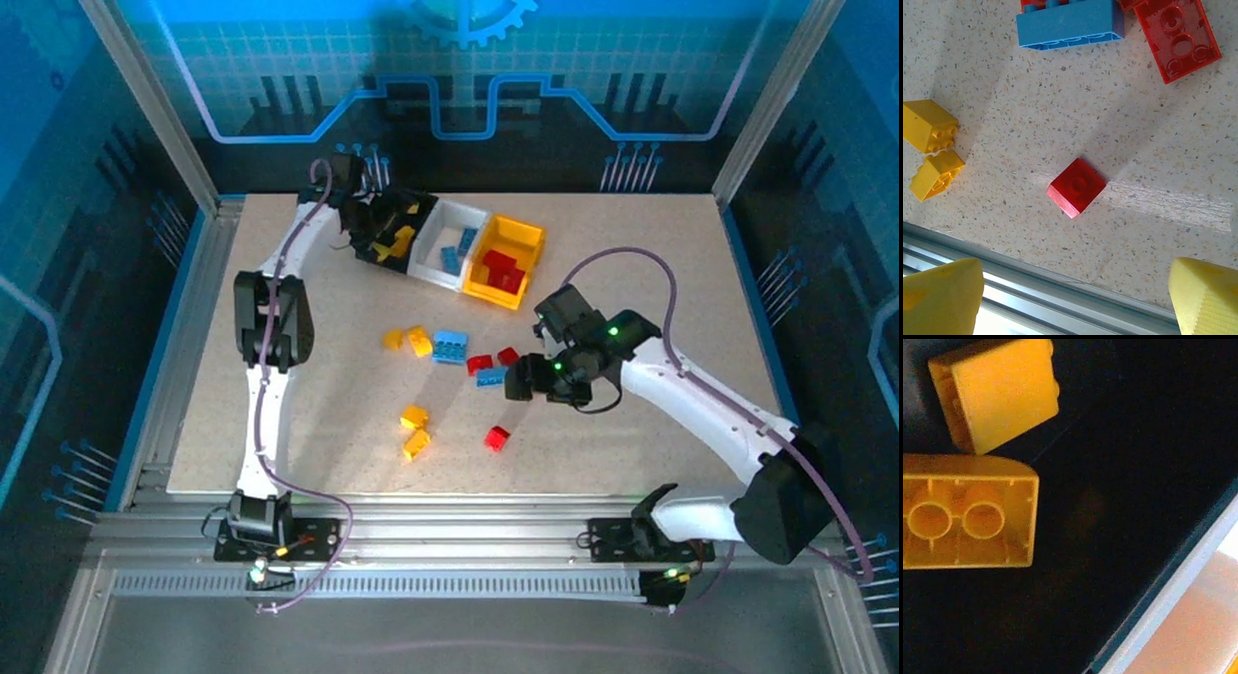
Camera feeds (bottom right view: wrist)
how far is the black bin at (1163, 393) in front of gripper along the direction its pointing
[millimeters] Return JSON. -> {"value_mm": 109}
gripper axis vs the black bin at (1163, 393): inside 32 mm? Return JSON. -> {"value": false}
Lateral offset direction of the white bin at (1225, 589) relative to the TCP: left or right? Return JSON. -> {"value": "right"}
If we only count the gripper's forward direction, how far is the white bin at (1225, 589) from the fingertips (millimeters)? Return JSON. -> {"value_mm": 111}
